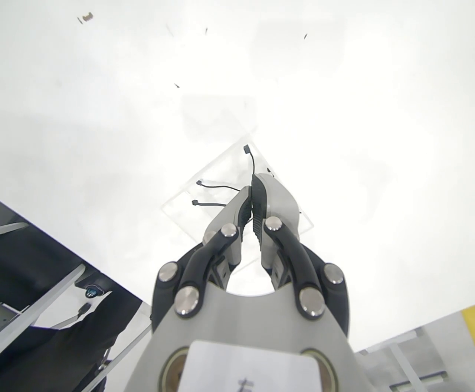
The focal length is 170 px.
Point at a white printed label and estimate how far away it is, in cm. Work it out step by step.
Pixel: (213, 366)
Edge pixels: (184, 366), (317, 366)
Apparent size = 317 - 184 = 133 px
True size ≈ 3.4 cm
Depth = focal length · true size / apparent size = 170 · 3.4 / 133 = 4.3 cm
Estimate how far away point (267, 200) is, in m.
0.101
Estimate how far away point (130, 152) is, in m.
0.160
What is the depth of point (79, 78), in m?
0.139
